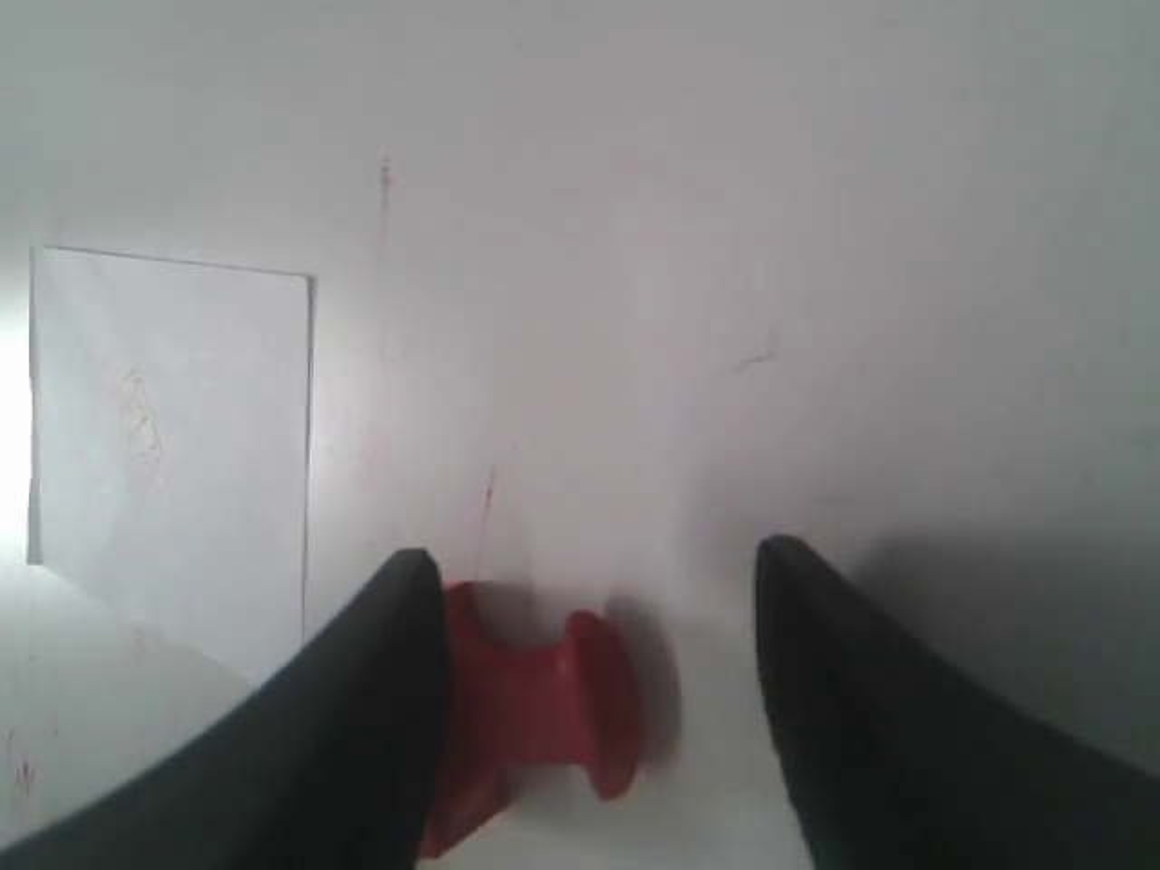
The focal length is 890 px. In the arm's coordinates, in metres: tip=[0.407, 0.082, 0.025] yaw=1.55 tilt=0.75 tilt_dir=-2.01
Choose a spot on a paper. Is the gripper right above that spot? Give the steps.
Paper: at (171, 367)
Going straight down, the gripper lands at: (689, 589)
Error right in the image ≈ -0.161 m
Error up in the image ≈ 0.029 m
Image right, in the arm's axes = (cos(yaw), sin(yaw)) = (cos(1.55), sin(1.55)) = (0.021, 1.000)
Image up, in the arm's axes = (-sin(yaw), cos(yaw)) = (-1.000, 0.021)
Move = error right * image right + error up * image up = -0.161 * (0.021, 1.000) + 0.029 * (-1.000, 0.021) = (-0.032, -0.160) m
New position = tip + move = (0.407, 0.082) + (-0.032, -0.160) = (0.375, -0.078) m
Distance to move = sqrt((-0.032)^2 + (-0.160)^2) = 0.163 m
Lined up (within 0.02 m)? 0.163 >= 0.02, so no
